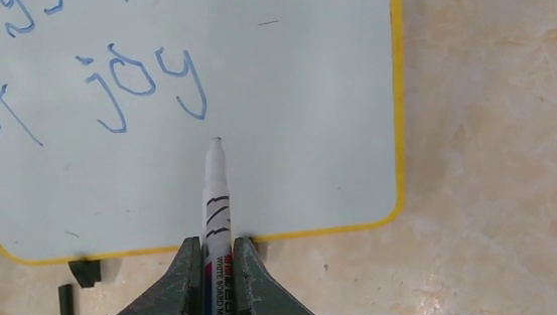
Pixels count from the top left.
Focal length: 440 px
Point (13, 111) sits 278 mm from the camera.
The estimated depth of point (320, 102) from the camera is 275 mm.
Seen from the camera, point (170, 2) lies at a depth of 238 mm.
As for point (201, 173) and point (85, 64), the farther away is point (201, 173).
